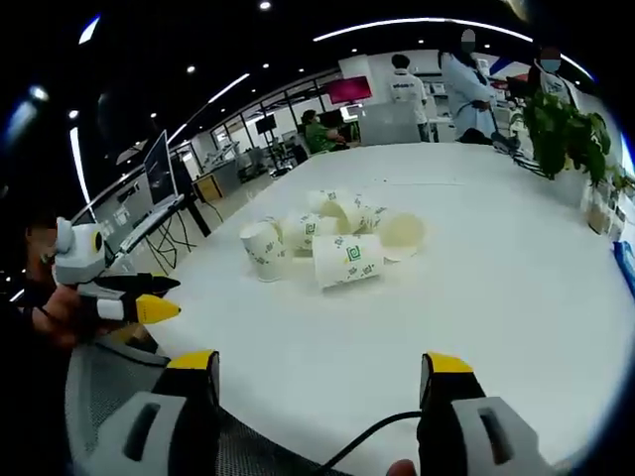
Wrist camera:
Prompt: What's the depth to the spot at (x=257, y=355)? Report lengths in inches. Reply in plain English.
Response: Measured from the camera, the spot at (x=257, y=355) is 8.9 in away.

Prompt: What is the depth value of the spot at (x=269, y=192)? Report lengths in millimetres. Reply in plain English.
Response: In camera coordinates, the spot at (x=269, y=192) has a depth of 770 mm.

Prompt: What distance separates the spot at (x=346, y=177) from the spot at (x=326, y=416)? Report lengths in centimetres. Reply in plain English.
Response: Between the spot at (x=346, y=177) and the spot at (x=326, y=416), the distance is 66.1 cm.

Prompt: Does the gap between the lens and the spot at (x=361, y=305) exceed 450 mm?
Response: no

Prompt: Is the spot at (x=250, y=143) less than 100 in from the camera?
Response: no

